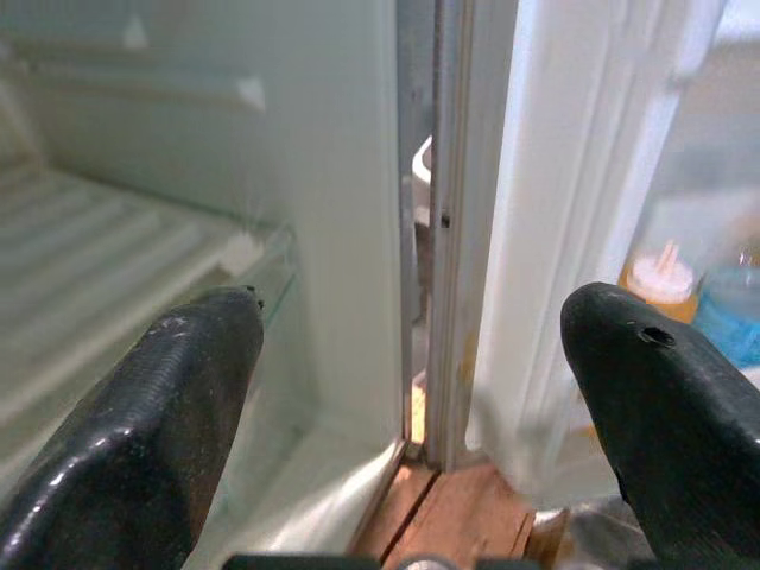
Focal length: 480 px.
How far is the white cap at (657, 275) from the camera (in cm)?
31.4
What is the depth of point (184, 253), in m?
0.285
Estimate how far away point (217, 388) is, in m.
0.077
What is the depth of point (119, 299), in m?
0.253
